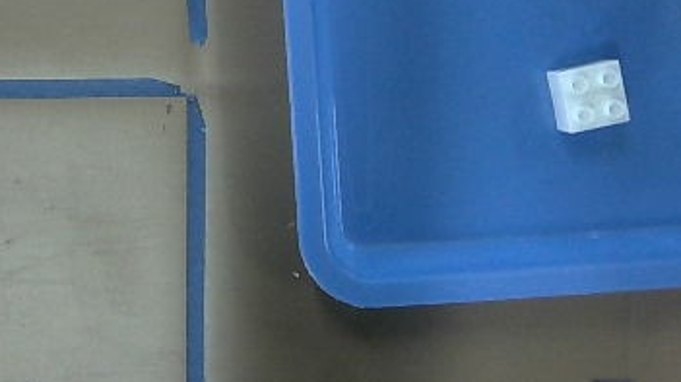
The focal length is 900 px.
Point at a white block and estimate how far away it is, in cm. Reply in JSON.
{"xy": [588, 92], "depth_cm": 46.3}
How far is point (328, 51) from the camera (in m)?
0.48
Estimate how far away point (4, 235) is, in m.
0.48
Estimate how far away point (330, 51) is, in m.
0.48
